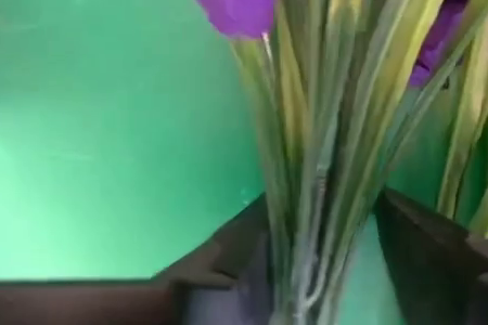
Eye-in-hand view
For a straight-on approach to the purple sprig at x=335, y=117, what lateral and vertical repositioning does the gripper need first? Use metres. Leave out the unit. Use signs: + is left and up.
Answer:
-0.001, 0.032
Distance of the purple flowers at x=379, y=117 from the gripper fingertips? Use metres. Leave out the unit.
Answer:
0.036
